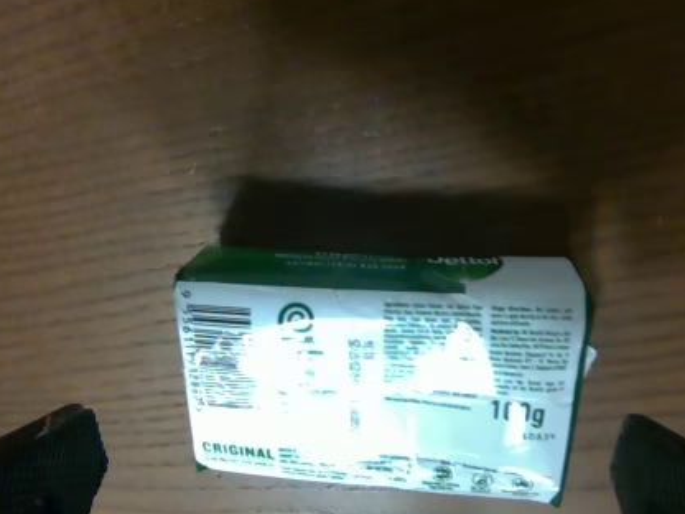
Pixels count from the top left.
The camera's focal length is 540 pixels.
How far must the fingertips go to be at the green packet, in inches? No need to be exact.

~1 in

